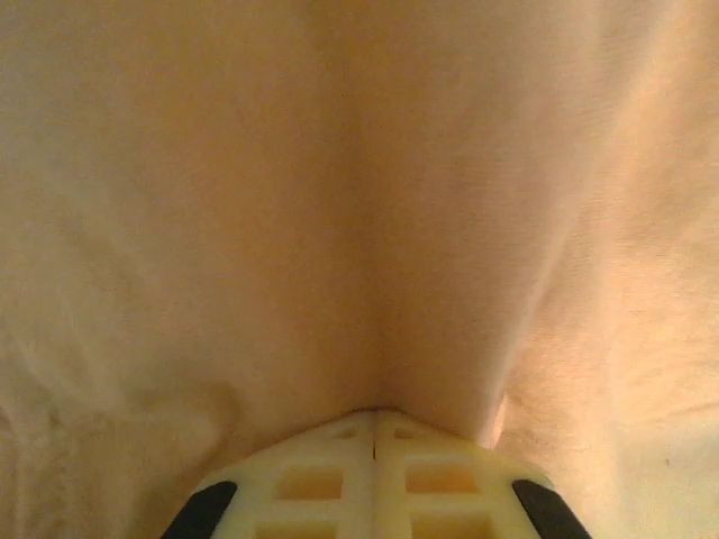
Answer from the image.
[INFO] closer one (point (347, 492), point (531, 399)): point (347, 492)
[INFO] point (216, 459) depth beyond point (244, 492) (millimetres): 22
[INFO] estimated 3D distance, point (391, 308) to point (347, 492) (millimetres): 30
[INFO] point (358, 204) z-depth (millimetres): 69
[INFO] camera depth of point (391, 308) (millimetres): 76
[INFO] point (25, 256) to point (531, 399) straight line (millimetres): 93
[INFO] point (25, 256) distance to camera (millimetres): 59
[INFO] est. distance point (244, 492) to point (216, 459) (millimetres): 26
